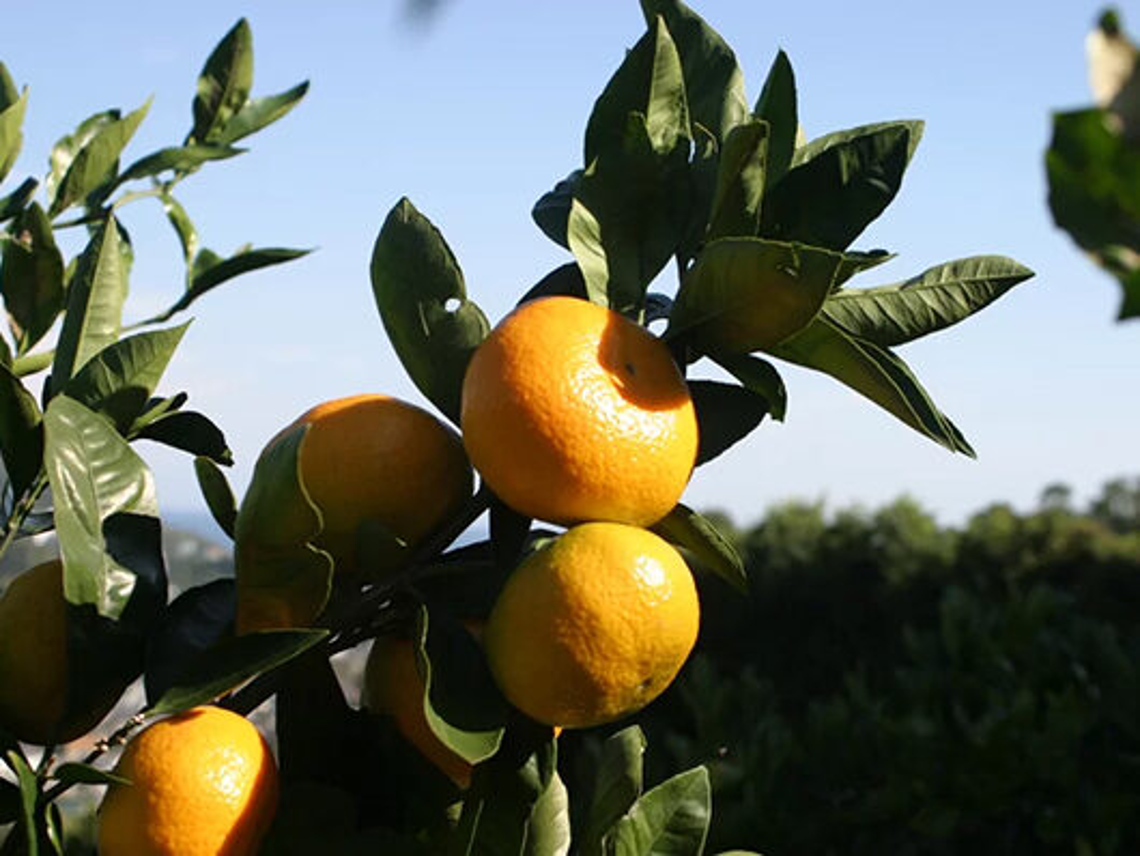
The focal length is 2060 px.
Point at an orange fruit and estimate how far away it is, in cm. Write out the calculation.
Position in the image: (579, 416)
Edges: (482, 343), (680, 491)
Size in pixels = sqrt((680 - 482)^2 + (491 - 343)^2) = 247 px
Real size ≈ 6.5 cm
Depth = focal length * real size / size in pixels = 2060 * 6.5 / 247 = 54.2 cm
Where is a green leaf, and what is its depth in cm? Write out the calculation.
Position in the image: (424, 306)
Edges: (396, 203), (457, 422)
Size in pixels = sqrt((457 - 396)^2 + (422 - 203)^2) = 227 px
Real size ≈ 6.4 cm
Depth = focal length * real size / size in pixels = 2060 * 6.4 / 227 = 58.1 cm
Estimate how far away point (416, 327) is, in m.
0.580
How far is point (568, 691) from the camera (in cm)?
52.5
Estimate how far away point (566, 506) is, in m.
0.546
